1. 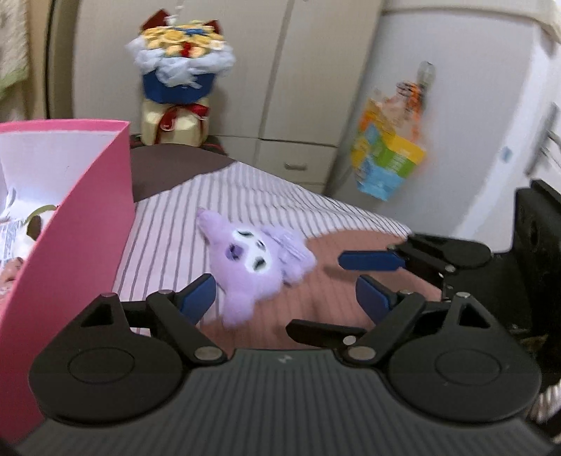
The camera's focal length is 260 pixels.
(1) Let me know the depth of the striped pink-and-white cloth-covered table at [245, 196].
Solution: 34.5 cm
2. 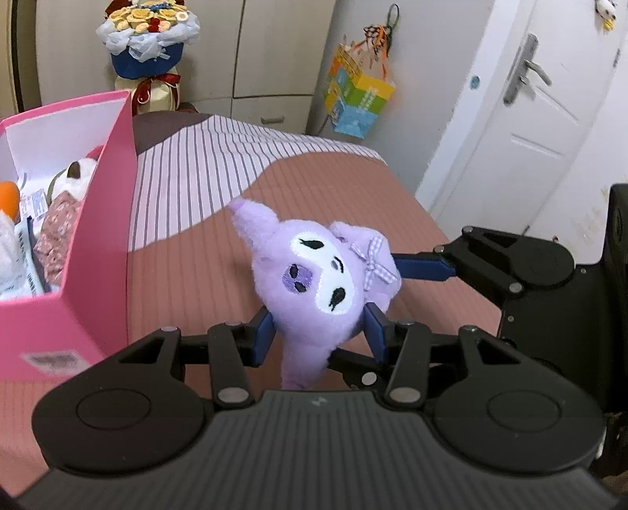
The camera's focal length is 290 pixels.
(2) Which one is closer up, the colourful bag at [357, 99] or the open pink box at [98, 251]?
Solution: the open pink box
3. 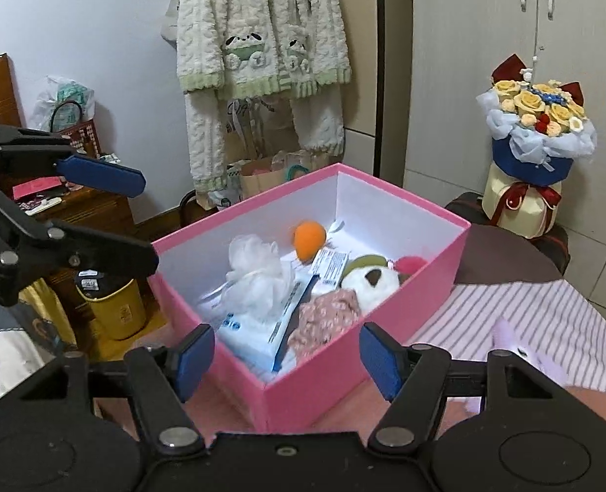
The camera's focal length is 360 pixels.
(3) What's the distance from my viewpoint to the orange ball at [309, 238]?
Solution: 47.1 cm
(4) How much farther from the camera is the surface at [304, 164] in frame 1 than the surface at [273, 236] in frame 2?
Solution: 92.8 cm
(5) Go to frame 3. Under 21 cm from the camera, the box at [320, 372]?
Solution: nope
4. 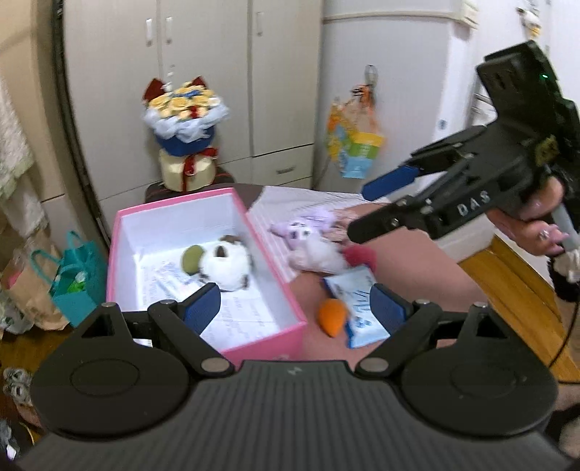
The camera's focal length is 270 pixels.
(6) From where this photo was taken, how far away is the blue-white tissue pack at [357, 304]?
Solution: 37.3 cm
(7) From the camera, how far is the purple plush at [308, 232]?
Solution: 47.9 cm
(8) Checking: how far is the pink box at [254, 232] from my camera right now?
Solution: 36.9 cm
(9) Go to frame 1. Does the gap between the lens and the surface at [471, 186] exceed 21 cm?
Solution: yep
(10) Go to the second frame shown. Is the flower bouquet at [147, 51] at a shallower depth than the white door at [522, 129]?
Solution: yep
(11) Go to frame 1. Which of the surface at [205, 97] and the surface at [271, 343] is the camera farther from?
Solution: the surface at [205, 97]
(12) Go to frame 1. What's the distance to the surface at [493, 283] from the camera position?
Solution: 12.9 cm
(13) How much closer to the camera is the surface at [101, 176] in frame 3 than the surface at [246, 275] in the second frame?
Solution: 6.4 cm
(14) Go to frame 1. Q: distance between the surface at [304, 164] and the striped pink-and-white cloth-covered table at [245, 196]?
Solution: 77.4 cm
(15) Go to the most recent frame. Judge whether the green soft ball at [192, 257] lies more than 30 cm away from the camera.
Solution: yep
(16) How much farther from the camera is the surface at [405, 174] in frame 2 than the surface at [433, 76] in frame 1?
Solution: 18.9 cm
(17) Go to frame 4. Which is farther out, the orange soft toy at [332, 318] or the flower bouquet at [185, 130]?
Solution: the flower bouquet
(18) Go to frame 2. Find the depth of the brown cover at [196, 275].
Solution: 24.5 cm
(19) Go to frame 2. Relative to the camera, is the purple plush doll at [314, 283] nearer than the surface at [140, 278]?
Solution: yep
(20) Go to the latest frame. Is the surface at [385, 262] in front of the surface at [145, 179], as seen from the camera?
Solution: yep
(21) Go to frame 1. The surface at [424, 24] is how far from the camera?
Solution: 57.5 cm
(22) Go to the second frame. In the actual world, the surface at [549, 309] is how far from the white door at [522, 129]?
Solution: 87.3 cm
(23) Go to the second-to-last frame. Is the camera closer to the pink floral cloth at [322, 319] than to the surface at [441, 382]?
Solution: nope
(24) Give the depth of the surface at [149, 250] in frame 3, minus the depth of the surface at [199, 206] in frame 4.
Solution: -28.7 cm
